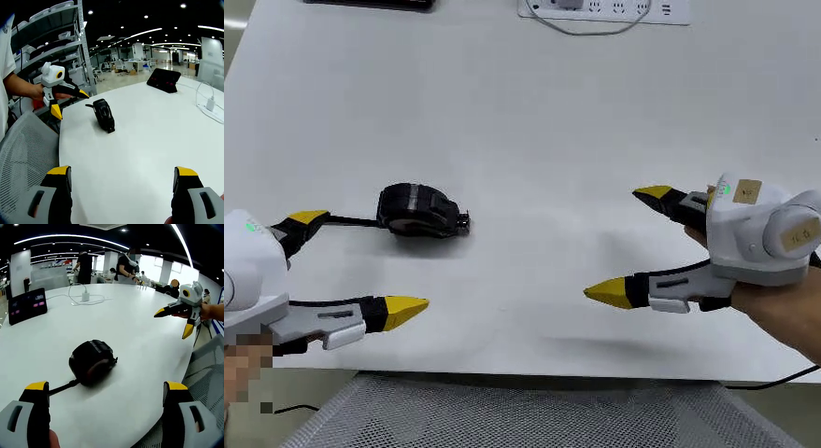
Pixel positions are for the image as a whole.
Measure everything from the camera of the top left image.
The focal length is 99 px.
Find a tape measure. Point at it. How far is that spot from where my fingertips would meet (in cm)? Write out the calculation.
Where the fingertips would meet: at (125, 163), depth ≈ 12.5 cm
Tape measure: at (103, 113), depth ≈ 29.3 cm
Ahead = object depth - fingertip depth = 29.3 - 12.5 = 16.8 cm
Right of the fingertips ≈ -6.2 cm
Down from the fingertips ≈ -7.6 cm
Straight-line distance = √(ahead² + right² + down²) = √(16.8² + (-6.2)² + (-7.6)²) = 19.5 cm
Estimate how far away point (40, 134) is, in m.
0.244
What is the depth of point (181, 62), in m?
4.513
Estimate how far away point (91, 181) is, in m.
0.171
